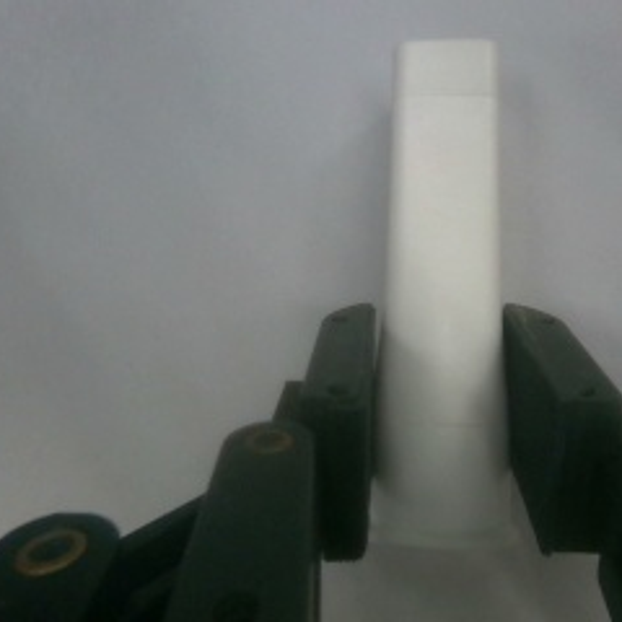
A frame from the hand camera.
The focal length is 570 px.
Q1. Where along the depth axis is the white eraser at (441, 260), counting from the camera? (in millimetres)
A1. Roughly 80 millimetres

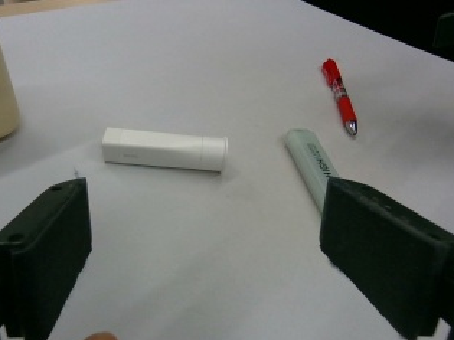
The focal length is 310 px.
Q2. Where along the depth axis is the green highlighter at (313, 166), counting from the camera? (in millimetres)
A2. Roughly 236 millimetres

